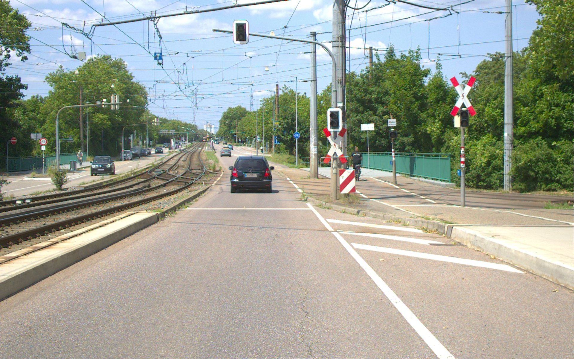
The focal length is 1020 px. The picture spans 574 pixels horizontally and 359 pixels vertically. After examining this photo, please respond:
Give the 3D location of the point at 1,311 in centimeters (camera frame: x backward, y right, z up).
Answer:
(-1030, -285, -135)

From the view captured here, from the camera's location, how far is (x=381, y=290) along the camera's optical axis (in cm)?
1222

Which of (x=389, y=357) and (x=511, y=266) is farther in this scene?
(x=511, y=266)

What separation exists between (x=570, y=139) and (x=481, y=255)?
26223mm

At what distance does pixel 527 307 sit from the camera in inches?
427

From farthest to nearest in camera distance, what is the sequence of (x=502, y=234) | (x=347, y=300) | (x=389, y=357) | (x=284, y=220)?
(x=284, y=220) → (x=502, y=234) → (x=347, y=300) → (x=389, y=357)

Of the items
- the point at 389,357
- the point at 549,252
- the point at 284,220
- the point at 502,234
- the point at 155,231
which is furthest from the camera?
the point at 284,220

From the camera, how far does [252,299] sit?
11.3 m

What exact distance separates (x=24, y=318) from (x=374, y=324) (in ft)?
11.0

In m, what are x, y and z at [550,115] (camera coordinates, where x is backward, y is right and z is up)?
(-40.66, 10.52, 2.36)

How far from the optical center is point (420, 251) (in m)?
17.4

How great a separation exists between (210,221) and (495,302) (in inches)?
607

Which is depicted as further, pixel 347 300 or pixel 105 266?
pixel 105 266

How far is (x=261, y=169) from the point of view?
4238 cm

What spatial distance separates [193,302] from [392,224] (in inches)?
555

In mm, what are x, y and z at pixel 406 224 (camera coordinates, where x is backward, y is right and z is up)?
(-24693, 2923, -1165)

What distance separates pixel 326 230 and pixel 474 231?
4.33 meters

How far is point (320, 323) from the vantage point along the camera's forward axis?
9.69 m

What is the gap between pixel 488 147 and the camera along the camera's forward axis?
1772 inches

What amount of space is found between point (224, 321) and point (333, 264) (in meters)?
5.52

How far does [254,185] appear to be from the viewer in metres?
42.5

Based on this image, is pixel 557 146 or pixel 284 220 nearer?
pixel 284 220

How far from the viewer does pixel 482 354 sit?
818cm
